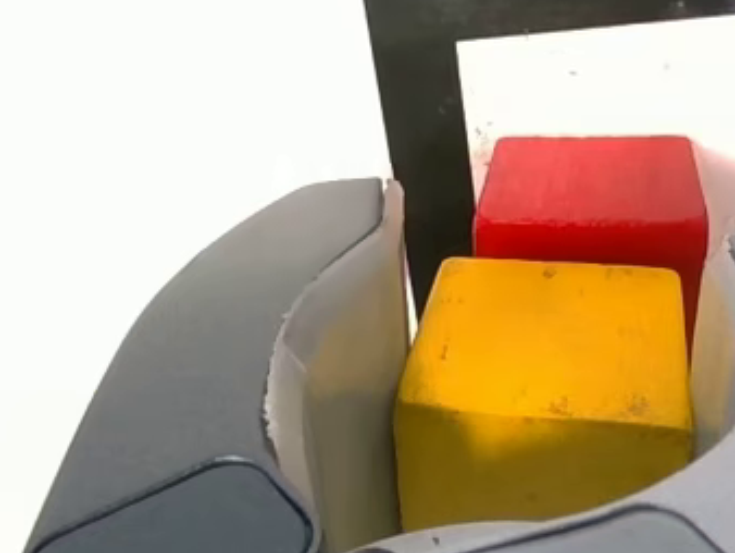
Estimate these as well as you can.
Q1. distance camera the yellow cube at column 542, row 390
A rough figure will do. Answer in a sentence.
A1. Along the camera's viewing axis, the yellow cube at column 542, row 390 is 4 inches out.

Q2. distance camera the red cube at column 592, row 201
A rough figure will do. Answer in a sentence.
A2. Along the camera's viewing axis, the red cube at column 592, row 201 is 6 inches out.

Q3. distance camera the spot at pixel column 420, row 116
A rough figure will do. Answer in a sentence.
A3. Along the camera's viewing axis, the spot at pixel column 420, row 116 is 7 inches out.

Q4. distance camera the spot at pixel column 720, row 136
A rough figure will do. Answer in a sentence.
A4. Along the camera's viewing axis, the spot at pixel column 720, row 136 is 7 inches out.

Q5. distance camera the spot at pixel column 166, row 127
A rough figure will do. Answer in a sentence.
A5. Along the camera's viewing axis, the spot at pixel column 166, row 127 is 8 inches out.

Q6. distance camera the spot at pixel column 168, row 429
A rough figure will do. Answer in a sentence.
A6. Along the camera's viewing axis, the spot at pixel column 168, row 429 is 3 inches out.

